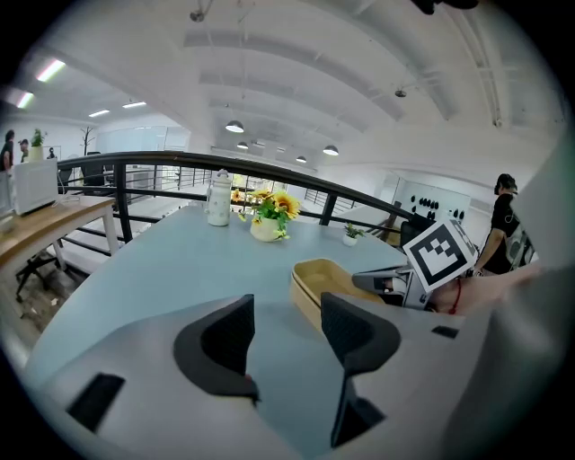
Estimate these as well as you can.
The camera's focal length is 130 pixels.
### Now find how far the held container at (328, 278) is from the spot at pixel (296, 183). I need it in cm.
62.6

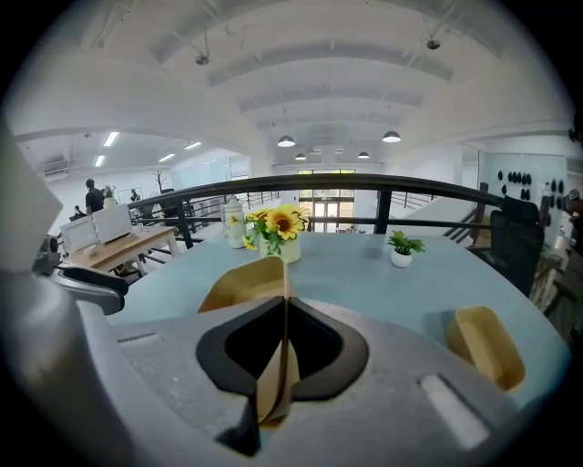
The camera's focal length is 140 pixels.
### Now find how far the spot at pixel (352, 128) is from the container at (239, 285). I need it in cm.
591.2

